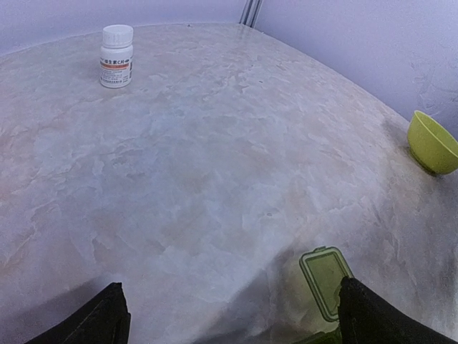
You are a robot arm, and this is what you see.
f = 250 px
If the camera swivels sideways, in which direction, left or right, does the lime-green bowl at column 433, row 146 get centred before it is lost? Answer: right
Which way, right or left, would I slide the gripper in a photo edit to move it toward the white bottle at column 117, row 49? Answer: left
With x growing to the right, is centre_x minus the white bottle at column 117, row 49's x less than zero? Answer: no
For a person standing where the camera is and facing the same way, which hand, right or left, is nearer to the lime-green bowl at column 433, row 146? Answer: right
